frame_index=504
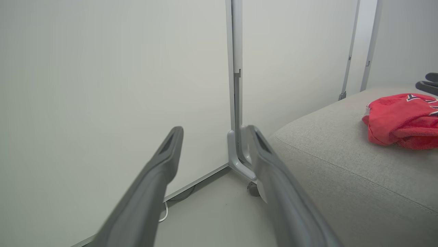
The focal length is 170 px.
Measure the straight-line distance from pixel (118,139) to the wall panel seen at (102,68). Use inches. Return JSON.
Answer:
{"answer_in": 7.9}
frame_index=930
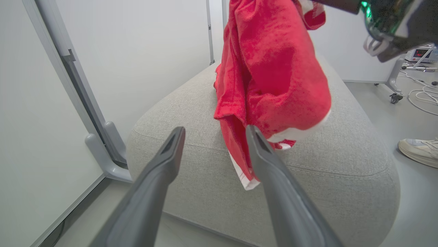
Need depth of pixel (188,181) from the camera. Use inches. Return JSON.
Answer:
{"answer_in": 12.9}
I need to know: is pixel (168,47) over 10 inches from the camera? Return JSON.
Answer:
{"answer": true}
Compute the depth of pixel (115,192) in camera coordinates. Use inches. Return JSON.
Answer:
{"answer_in": 24.8}
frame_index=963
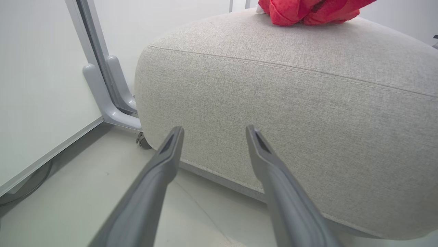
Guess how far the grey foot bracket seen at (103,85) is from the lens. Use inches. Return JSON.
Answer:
{"answer_in": 19.7}
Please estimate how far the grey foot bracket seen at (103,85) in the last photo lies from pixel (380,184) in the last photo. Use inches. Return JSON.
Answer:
{"answer_in": 25.9}
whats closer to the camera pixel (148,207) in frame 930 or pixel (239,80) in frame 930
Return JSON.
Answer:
{"answer": "pixel (148,207) in frame 930"}
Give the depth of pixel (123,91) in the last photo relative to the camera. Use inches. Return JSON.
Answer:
{"answer_in": 22.5}
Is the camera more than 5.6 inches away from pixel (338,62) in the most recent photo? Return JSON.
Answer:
{"answer": true}
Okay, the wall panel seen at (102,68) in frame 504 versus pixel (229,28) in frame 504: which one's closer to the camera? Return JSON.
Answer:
{"answer": "wall panel seen at (102,68) in frame 504"}
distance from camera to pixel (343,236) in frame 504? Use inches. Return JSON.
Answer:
{"answer_in": 13.2}
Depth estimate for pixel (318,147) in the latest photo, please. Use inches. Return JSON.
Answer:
{"answer_in": 8.2}
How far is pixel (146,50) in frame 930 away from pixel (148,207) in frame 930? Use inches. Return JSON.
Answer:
{"answer_in": 33.0}
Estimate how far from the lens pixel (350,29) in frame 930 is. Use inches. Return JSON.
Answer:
{"answer_in": 40.8}
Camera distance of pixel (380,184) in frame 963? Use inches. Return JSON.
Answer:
{"answer_in": 7.7}
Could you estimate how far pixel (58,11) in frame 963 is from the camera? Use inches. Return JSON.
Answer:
{"answer_in": 13.8}
